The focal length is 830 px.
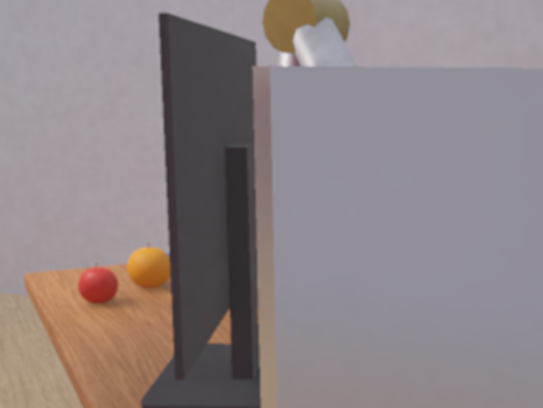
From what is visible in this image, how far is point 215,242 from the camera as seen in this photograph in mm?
892

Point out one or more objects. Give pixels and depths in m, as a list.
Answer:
- monitor (209, 220): 0.862 m

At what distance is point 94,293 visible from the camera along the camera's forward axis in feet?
4.430

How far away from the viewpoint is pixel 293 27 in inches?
48.60

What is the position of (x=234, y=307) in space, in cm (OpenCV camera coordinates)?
(-4.2, 11.9, 96.4)

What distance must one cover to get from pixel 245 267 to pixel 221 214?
7.2cm

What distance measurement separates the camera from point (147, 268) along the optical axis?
1438 millimetres

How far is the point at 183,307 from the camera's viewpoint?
2.438 feet

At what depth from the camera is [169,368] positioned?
1.022 m

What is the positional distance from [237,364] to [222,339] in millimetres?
194

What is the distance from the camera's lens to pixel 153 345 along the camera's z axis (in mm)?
1149

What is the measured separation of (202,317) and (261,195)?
0.484 m

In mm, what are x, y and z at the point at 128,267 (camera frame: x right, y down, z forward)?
(-243, 109, 1456)

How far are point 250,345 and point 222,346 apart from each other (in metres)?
0.140

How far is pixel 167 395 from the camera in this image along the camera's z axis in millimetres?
934
